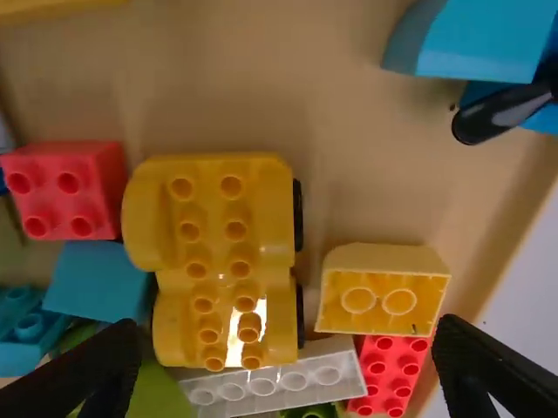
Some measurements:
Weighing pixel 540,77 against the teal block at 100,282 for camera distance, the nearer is pixel 540,77.
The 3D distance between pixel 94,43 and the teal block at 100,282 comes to 3 in.
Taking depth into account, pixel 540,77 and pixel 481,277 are 3 in apart.
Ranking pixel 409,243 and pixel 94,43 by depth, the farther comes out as pixel 409,243.
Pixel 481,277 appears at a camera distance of 6 in.
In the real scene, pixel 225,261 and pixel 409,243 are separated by 3 in, point to point.
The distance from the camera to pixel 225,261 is 5 in.
